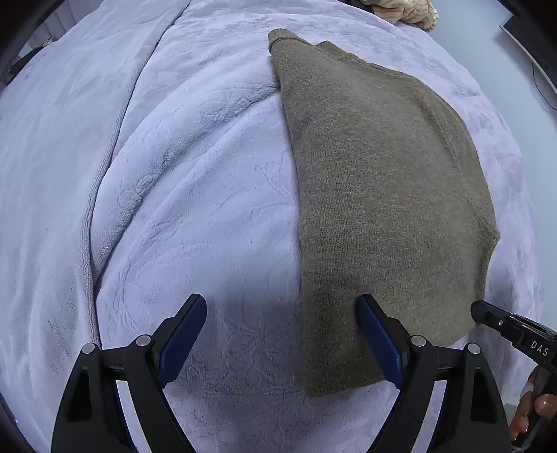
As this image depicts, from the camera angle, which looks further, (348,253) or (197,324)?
(348,253)

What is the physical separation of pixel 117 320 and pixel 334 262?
0.16 m

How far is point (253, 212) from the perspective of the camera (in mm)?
149

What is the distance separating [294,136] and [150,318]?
17.1 cm

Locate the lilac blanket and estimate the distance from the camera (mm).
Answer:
(195, 195), 144 mm

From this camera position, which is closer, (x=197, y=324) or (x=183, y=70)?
(x=197, y=324)

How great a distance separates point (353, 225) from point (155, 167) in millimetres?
149

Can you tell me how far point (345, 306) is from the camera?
119 millimetres

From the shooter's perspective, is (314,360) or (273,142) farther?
(273,142)

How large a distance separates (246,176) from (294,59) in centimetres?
13.4

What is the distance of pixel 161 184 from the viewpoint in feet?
0.46

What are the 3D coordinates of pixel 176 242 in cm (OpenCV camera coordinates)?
(-7.1, 0.3, 13.6)

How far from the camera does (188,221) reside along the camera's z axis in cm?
14.1

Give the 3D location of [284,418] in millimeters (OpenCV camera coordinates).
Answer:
(4, 135, 120)

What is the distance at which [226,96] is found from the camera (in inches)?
6.15

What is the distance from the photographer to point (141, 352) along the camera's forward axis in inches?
2.44

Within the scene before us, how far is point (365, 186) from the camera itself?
13.0 centimetres

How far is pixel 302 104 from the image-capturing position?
0.484ft
